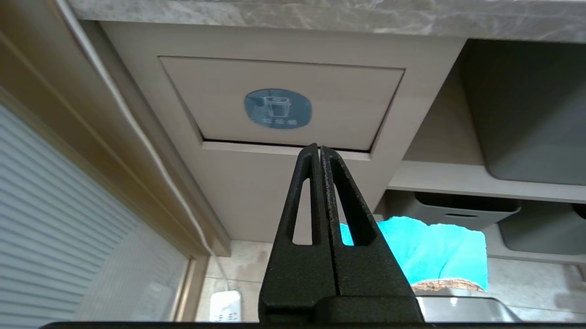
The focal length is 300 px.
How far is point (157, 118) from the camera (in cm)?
46.7
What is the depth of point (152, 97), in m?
0.422
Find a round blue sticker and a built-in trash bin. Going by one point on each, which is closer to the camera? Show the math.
Round blue sticker: pixel (277, 108), depth ≈ 43.3 cm
Built-in trash bin: pixel (544, 230), depth ≈ 77.2 cm
Depths: 43.3 < 77.2
Closer to the camera: round blue sticker
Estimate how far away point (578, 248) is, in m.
0.835
